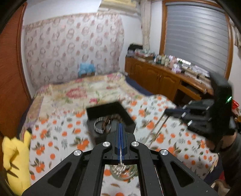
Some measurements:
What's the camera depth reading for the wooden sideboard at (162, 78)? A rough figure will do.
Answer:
Around 1.4 m
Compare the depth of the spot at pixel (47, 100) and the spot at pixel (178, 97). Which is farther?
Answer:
The spot at pixel (178, 97)
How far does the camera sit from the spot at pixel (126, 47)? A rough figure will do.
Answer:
Around 2.1 m
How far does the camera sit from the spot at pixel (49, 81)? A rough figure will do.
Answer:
Around 1.6 m
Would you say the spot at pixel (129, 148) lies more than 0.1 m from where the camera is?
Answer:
No
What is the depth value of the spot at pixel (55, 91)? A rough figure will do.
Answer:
Around 1.0 m
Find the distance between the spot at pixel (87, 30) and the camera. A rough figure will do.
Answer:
Around 1.4 m
